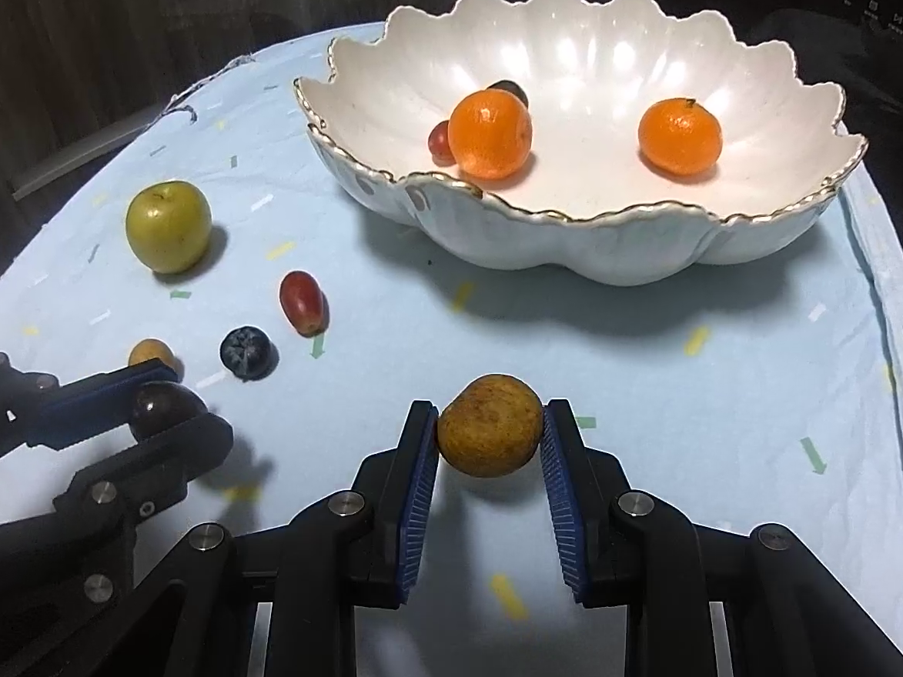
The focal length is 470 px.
[request] I need the width of the brownish fruit at column 488, row 431. (in mm) Format: JSON
[reply] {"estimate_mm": 27}
[request] Which of the brownish fruit at column 488, row 431 and the white scalloped bowl at column 787, row 132 is at the greater distance from the camera? Format: JSON
[reply] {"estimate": "white scalloped bowl"}
[request] Depth estimate for the blueberry at column 249, row 351, please. (in mm) Format: JSON
[reply] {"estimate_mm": 163}
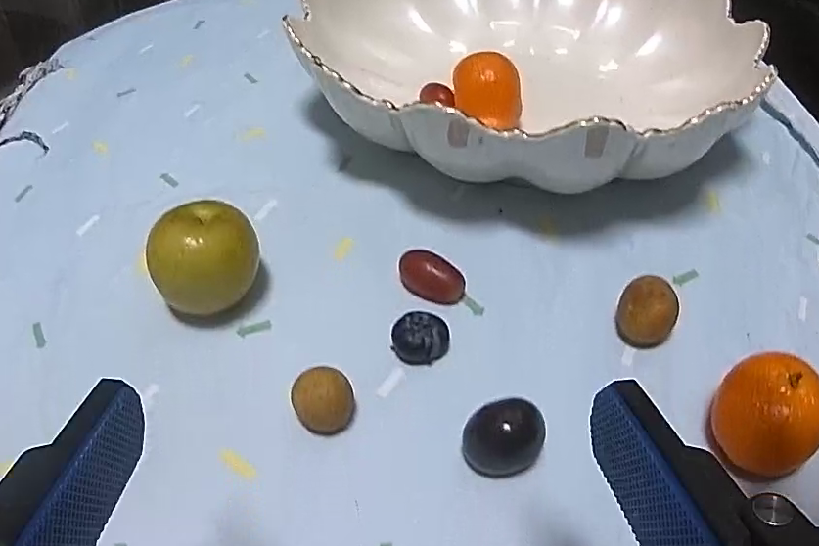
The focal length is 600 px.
[request] I need the width of the green apple at column 203, row 246. (in mm) Format: JSON
[reply] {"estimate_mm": 46}
[request] Which of the white scalloped bowl at column 637, row 65 and the green apple at column 203, row 246 is at the greater distance from the camera? Format: JSON
[reply] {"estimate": "white scalloped bowl"}
